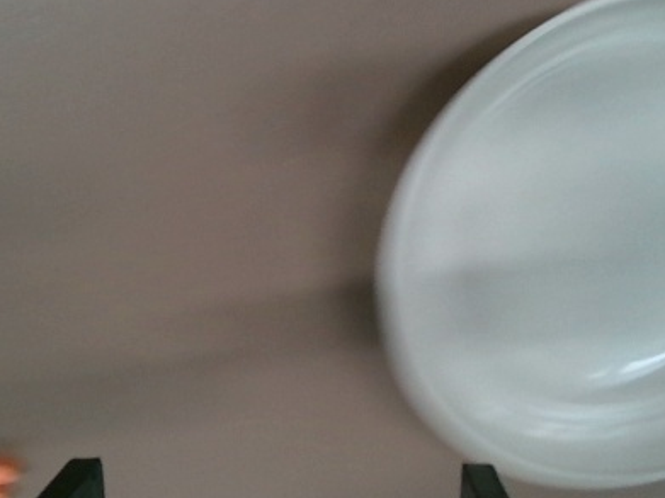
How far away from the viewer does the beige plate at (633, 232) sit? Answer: 0.258 meters.
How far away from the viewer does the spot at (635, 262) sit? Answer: 0.263 meters.
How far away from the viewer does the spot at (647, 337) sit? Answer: 0.276 meters.
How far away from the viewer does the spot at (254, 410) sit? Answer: 0.285 meters.
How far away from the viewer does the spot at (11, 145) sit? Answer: 0.239 meters.
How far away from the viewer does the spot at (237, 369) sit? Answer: 0.277 meters.
